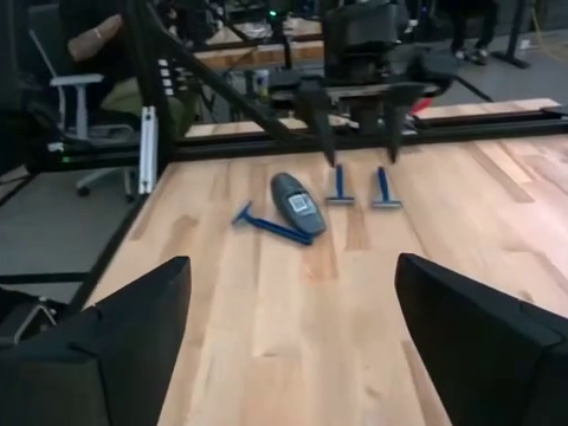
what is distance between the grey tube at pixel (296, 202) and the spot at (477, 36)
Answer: 4.45 m
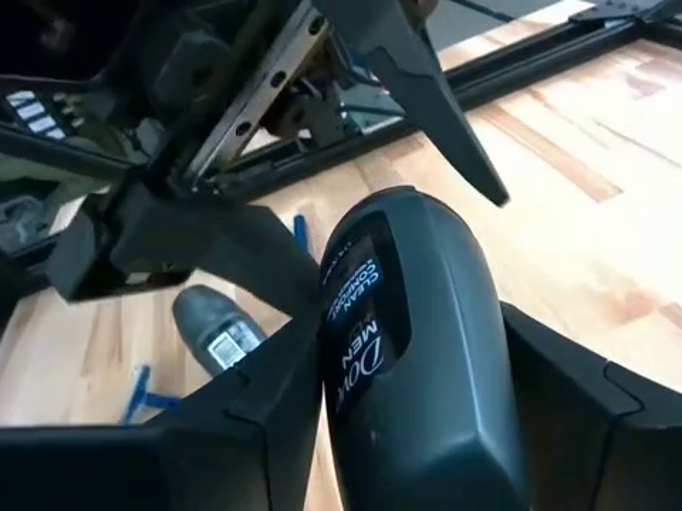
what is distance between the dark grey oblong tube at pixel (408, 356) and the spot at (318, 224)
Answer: 0.35 m
